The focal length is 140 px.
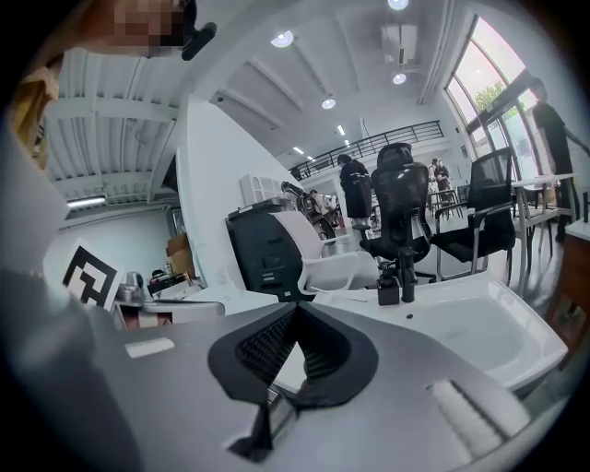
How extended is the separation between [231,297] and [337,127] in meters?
6.872

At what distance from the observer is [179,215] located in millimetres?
2179

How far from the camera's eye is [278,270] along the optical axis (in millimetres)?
1086

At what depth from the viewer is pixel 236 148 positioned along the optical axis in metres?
2.444

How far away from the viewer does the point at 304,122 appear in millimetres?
4947

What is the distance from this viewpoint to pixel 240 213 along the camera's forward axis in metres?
1.038

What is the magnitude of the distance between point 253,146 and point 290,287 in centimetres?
335.6

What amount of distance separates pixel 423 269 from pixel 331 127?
628.9 centimetres

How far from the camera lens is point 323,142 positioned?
5.583 metres

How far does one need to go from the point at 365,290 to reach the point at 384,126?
21.835ft

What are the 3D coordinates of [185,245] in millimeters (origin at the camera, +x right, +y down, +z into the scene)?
(-1557, 160, 1660)

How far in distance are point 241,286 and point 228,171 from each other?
202.8 cm

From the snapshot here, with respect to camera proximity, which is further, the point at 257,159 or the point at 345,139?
the point at 345,139

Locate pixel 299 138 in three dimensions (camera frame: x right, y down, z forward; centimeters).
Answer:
(14.2, -433.7, 556.7)

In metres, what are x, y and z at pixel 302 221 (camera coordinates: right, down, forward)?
(0.053, -0.099, 1.075)

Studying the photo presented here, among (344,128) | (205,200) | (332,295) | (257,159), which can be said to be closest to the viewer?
(332,295)

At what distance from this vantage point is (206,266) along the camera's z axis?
960 mm

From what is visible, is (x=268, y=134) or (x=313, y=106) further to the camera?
(x=268, y=134)

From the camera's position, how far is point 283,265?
1074mm

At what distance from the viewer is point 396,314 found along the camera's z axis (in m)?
0.313

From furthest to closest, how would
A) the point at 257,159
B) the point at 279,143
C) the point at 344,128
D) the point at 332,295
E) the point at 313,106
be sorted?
the point at 279,143, the point at 344,128, the point at 313,106, the point at 257,159, the point at 332,295

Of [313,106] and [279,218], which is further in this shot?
[313,106]

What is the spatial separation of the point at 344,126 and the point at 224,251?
6633 millimetres
